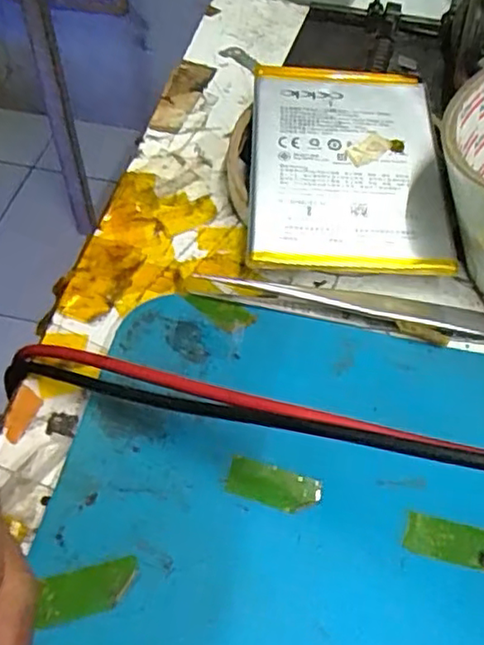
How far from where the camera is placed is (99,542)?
0.16 metres

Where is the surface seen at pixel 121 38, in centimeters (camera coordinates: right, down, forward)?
(-28.3, -66.6, 145.1)

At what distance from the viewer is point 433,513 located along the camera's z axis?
0.535 ft

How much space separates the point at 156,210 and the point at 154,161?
0.081 feet

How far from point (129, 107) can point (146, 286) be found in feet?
4.84

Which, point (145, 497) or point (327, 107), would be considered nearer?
point (145, 497)

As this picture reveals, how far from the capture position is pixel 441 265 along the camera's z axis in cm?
18.8

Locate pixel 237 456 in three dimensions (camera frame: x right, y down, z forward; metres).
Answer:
(-0.001, 0.034, 0.168)

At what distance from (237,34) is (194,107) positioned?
0.197ft

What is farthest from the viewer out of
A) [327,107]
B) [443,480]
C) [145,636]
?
[327,107]

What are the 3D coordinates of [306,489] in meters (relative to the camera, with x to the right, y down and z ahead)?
(0.016, 0.041, 0.164)

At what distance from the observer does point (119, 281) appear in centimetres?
20.1

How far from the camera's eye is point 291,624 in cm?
14.9

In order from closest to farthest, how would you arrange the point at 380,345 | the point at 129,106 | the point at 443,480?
1. the point at 443,480
2. the point at 380,345
3. the point at 129,106

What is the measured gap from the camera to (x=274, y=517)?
161mm

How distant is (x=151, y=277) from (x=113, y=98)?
1.47 m

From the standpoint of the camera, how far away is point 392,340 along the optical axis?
191 mm

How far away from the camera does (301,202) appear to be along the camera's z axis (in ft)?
0.65

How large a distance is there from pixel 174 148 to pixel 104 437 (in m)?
0.12

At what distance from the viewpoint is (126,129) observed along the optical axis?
1.60m

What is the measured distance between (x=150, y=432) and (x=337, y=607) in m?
0.06

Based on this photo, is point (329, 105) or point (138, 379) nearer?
point (138, 379)

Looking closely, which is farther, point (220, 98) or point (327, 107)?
point (220, 98)
